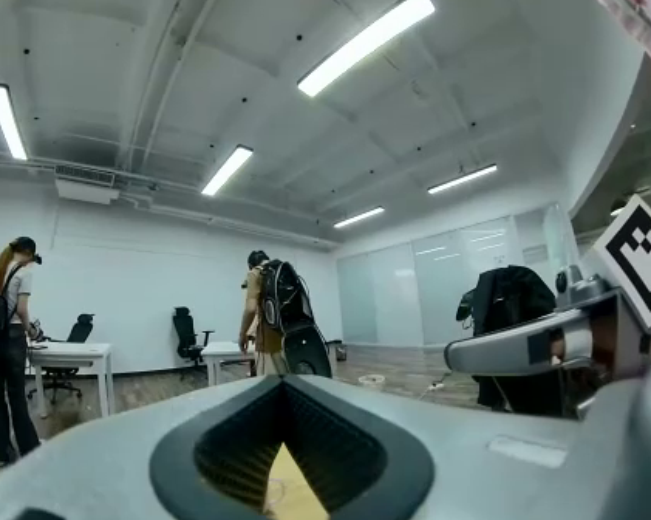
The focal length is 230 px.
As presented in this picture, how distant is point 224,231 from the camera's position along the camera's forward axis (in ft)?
13.82

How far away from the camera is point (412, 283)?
507.9cm

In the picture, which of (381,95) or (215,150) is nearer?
(381,95)

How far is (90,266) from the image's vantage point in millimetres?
2352

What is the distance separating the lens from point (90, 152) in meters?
2.12

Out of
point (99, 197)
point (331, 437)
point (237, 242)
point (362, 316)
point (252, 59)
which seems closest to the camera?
point (331, 437)

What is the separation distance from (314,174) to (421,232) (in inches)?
103.19

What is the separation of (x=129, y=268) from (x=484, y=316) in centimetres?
413.2

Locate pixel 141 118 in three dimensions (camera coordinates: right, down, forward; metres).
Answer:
(-2.185, -1.822, 2.055)

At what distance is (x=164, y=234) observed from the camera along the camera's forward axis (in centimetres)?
332.8

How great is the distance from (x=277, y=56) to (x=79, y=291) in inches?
158.87

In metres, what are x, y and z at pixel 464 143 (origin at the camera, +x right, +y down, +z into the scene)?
(2.602, -2.073, 3.880)

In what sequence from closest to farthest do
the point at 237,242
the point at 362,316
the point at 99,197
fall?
the point at 99,197 → the point at 237,242 → the point at 362,316

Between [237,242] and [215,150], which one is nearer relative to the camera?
[215,150]

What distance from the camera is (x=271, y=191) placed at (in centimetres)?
480.8

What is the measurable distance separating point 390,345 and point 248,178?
4.62m

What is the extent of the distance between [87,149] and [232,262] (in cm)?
313.0

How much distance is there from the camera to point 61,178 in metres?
1.75

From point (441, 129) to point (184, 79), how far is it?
3795 millimetres

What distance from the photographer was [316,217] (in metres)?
5.42

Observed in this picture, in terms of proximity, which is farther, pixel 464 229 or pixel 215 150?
pixel 464 229

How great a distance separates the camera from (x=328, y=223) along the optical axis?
5539 mm

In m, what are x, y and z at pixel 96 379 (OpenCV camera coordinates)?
(-3.029, 1.706, 2.007)
